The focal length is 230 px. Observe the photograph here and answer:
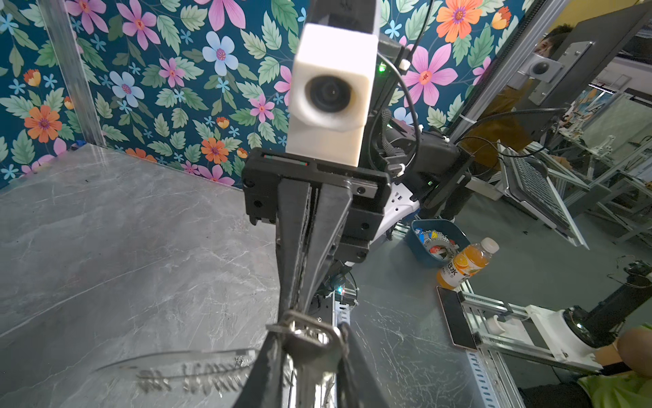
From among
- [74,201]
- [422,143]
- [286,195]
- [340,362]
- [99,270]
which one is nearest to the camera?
[340,362]

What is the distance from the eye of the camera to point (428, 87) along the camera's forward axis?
1.880ft

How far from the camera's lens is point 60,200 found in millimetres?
537

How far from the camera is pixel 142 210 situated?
0.59 m

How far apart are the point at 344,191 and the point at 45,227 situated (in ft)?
2.27

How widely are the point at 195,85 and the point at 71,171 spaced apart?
0.39m

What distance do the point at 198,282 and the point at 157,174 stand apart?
0.37m

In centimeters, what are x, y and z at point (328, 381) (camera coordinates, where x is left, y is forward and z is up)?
(-0.5, 6.5, -4.7)

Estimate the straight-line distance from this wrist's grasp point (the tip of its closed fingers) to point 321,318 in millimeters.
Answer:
481

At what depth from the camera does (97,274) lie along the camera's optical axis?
45.9 cm

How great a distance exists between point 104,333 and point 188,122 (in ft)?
1.74

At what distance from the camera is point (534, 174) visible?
0.63m

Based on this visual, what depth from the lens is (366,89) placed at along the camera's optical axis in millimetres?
96

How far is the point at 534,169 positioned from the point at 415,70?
18.75 inches

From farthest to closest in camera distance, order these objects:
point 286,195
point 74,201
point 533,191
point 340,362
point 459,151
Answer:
1. point 74,201
2. point 533,191
3. point 459,151
4. point 286,195
5. point 340,362

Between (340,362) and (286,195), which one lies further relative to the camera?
(286,195)

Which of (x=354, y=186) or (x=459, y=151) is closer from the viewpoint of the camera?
(x=354, y=186)

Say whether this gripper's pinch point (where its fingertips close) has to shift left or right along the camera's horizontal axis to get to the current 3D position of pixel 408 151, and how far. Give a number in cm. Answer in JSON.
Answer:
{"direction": "right", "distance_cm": 12.2}

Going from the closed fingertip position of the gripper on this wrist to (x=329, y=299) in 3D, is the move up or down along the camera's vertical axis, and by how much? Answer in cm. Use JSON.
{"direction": "down", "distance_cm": 16.5}

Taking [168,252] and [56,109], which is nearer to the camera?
[168,252]

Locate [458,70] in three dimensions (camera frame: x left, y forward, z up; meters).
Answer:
(-0.352, 0.546, 0.305)

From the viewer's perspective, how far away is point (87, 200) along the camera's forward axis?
560 millimetres

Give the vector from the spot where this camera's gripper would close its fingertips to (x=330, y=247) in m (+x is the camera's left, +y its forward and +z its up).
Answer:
(-0.011, 0.035, 0.029)

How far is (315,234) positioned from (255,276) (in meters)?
0.48

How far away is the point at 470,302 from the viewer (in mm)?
711

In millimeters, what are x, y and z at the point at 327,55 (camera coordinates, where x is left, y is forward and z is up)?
(-6, 91, 57)

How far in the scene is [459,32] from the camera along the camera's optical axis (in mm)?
501
